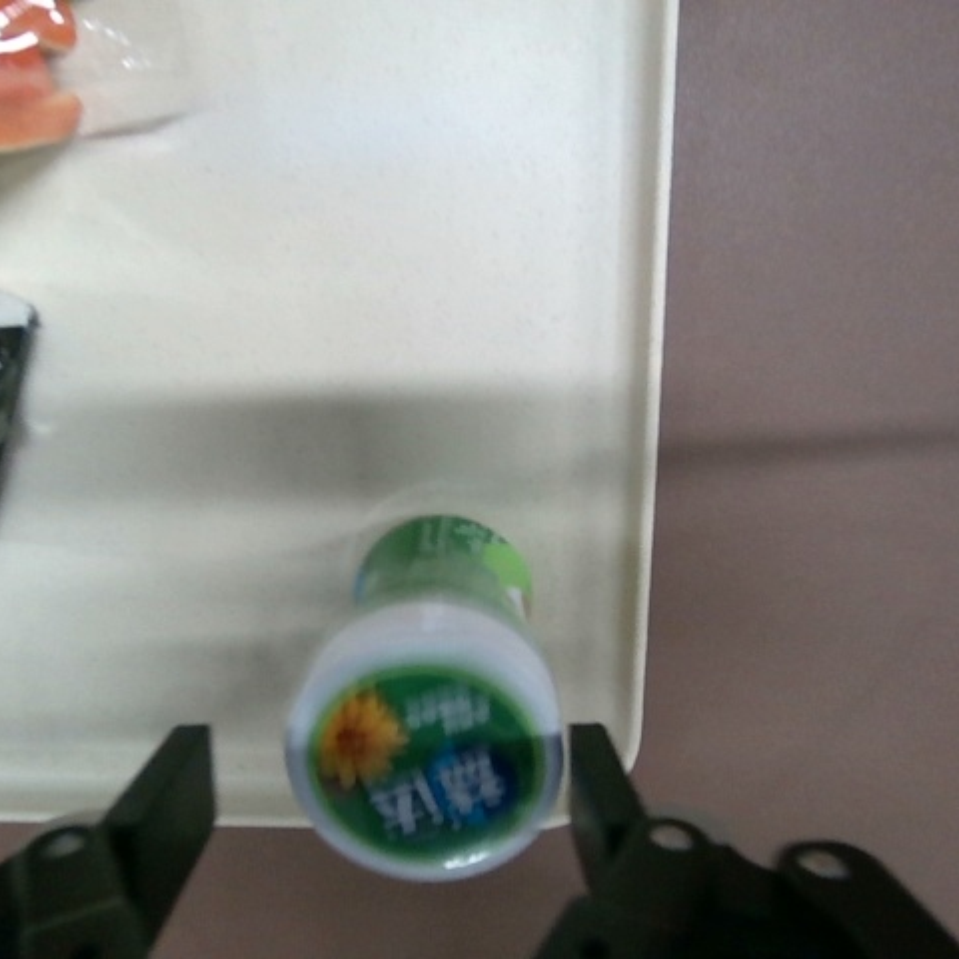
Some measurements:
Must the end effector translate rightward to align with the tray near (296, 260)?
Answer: no
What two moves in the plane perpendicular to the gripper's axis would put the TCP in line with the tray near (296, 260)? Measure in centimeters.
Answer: left 3.0 centimeters, then up 10.5 centimeters
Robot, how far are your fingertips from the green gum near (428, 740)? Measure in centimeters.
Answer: roughly 1.0 centimeters
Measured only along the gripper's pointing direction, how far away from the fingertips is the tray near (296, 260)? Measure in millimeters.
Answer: roughly 64 millimeters
